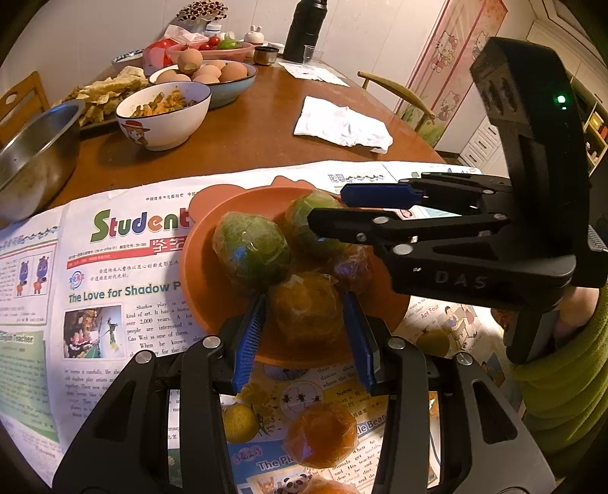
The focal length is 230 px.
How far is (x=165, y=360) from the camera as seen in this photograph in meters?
0.07

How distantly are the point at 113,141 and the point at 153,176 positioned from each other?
123mm

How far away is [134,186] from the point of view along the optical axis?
181 mm

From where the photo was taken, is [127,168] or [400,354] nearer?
[400,354]

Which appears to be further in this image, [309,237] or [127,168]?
[127,168]

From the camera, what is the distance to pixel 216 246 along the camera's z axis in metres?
0.14

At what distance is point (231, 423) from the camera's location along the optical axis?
8.8cm

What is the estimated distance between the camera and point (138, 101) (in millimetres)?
195

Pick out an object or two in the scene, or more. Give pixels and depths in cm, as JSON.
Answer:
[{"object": "orange plate", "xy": [198, 258], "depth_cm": 13.8}, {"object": "wrapped orange fruit", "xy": [306, 306], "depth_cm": 11.8}, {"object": "table", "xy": [247, 144], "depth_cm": 25.3}, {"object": "newspaper", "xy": [114, 266], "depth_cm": 13.0}]

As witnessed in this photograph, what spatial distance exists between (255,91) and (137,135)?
27.1cm

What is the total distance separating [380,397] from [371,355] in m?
0.09

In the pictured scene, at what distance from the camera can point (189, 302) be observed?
11.2 cm

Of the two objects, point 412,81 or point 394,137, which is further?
point 412,81

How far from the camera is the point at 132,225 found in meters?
0.15

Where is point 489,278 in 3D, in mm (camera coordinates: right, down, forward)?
(64, 12, 61)

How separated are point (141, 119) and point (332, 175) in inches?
8.16

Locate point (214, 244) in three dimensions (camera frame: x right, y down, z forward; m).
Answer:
(-0.055, 0.001, 0.139)

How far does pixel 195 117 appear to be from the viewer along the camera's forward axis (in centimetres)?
20.0
